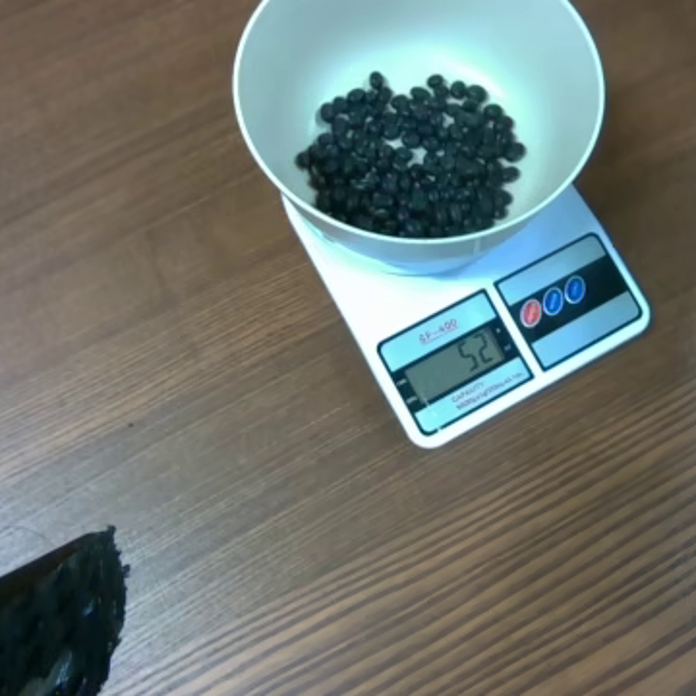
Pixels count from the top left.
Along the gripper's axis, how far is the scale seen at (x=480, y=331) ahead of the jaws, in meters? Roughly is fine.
0.24 meters
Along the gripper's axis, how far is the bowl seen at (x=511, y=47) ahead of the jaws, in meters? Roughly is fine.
0.30 meters
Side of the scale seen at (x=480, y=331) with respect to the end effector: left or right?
right
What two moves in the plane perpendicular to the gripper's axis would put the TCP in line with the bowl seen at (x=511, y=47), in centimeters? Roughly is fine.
right: 4 centimeters, then up: 7 centimeters
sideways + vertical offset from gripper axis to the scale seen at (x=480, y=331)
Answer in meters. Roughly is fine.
right: 0.03 meters, then down: 0.07 meters
